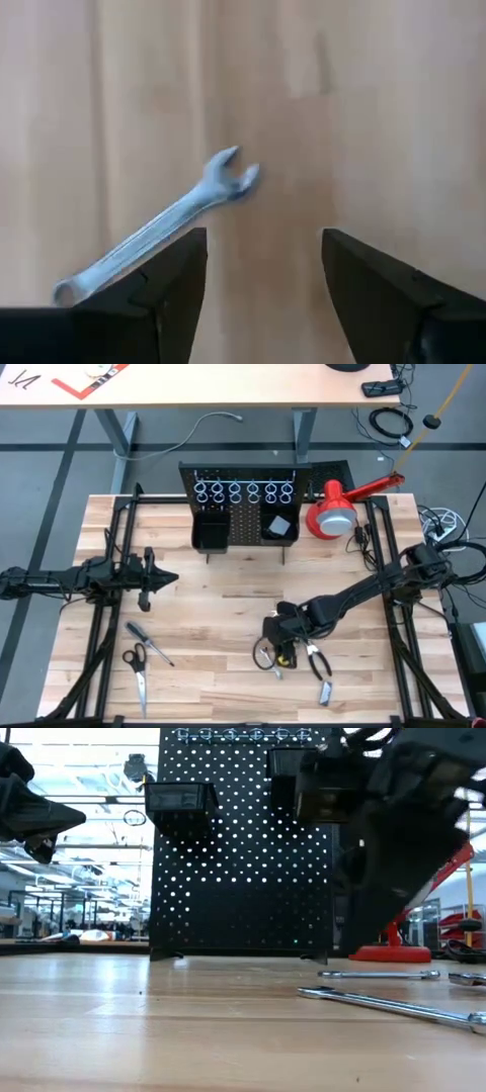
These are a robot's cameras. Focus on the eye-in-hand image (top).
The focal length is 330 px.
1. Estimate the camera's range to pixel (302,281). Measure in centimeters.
Roughly 13.4 cm.
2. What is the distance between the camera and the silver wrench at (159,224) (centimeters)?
Roughly 14.4 cm.
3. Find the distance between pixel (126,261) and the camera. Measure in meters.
Roughly 0.146 m.
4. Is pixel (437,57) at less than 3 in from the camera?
No.
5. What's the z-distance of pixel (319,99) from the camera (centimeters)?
Roughly 13.7 cm.
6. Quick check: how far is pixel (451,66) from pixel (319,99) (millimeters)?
Roughly 52 mm.
